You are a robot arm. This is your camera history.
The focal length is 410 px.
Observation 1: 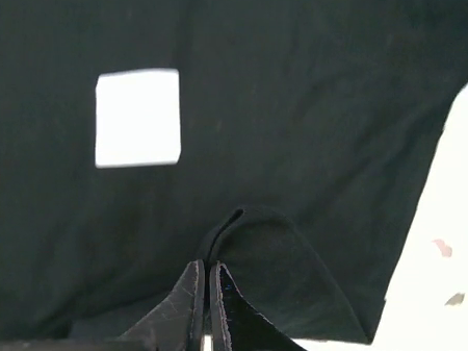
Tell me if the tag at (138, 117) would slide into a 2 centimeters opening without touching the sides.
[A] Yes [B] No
[B]

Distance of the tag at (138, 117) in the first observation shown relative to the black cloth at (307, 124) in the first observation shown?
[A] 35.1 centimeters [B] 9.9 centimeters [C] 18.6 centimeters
[B]

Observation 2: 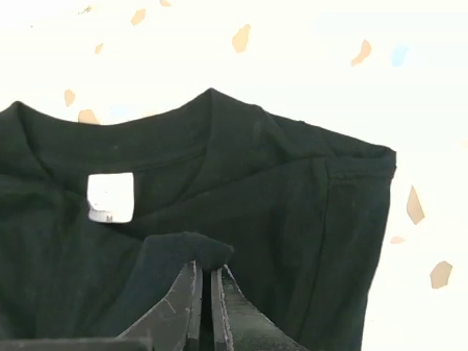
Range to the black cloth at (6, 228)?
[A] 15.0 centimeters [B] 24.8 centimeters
[B]

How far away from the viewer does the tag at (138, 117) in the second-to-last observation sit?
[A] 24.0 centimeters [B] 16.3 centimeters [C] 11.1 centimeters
[A]

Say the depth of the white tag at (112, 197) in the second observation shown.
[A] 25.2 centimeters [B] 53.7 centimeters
[A]

